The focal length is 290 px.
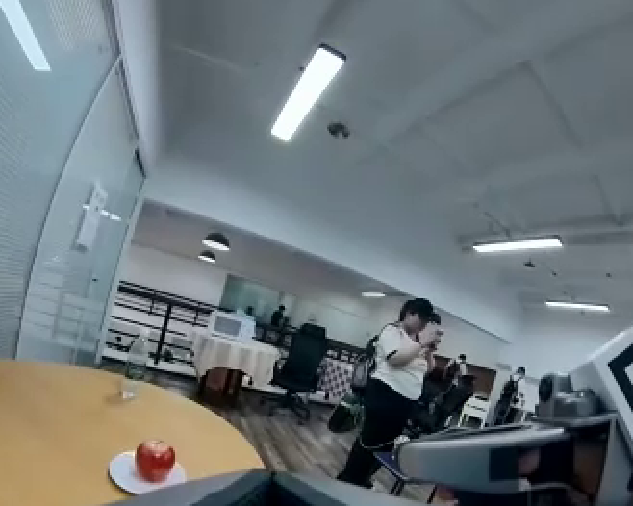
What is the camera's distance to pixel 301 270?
5203mm

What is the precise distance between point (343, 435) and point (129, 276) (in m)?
4.07

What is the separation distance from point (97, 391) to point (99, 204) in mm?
1691

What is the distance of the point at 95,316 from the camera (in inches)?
92.24

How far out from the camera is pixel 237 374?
2878 millimetres

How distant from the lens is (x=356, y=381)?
204.5 cm

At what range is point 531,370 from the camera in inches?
206.16

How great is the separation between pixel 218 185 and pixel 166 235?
1675mm

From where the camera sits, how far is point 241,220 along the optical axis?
3.67 meters

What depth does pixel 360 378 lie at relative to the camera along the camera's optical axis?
2042mm

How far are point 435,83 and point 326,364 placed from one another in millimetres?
3343

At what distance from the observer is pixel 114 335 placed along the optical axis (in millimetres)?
3036

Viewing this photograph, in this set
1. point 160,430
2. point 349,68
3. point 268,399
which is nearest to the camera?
point 160,430

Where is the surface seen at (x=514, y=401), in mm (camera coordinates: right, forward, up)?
(3795, 4514, -2473)

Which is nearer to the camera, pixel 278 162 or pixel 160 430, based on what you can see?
pixel 160 430

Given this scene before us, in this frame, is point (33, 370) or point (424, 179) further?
point (424, 179)

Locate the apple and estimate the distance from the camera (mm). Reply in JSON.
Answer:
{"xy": [154, 458], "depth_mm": 377}

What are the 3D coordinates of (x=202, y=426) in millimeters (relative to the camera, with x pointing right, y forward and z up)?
(-329, 702, -499)
